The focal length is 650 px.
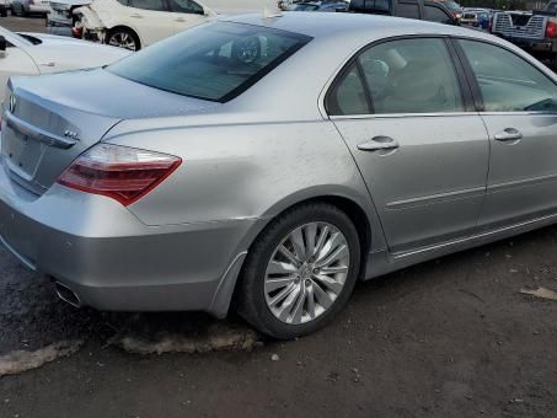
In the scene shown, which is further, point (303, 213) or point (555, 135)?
point (555, 135)

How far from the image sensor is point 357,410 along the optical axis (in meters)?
2.75

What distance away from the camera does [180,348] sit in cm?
316

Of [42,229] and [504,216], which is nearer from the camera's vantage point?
[42,229]

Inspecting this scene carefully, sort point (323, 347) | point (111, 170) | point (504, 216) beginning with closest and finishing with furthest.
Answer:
point (111, 170) < point (323, 347) < point (504, 216)

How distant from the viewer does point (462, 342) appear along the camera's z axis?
3.30 metres

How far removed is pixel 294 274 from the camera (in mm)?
3135

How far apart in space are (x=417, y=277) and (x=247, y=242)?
1.54 m

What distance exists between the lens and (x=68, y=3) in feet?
54.1

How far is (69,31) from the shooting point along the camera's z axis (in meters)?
16.0

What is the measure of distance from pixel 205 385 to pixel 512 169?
2200mm

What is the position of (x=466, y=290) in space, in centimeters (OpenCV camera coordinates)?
(112, 49, 385)

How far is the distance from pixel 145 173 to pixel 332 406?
1236 mm

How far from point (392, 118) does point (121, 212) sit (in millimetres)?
1477

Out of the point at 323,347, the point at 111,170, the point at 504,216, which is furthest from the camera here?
the point at 504,216

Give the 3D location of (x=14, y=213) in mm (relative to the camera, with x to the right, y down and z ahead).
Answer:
(-1175, 17, 2990)

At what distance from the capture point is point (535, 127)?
13.0 feet

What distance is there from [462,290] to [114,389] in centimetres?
206

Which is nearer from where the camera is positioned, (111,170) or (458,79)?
(111,170)

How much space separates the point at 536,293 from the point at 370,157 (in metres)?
1.49

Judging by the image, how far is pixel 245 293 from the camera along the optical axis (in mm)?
3005

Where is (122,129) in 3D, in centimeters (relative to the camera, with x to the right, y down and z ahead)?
(-63, -32, 269)

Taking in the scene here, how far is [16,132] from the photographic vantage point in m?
3.21
